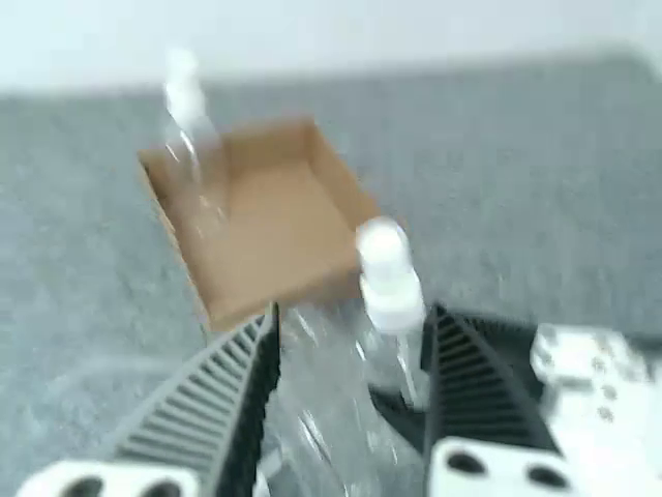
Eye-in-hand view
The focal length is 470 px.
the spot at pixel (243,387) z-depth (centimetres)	10
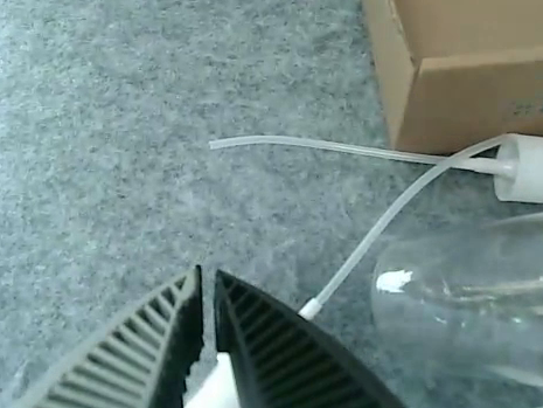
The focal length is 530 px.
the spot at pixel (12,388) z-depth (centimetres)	17
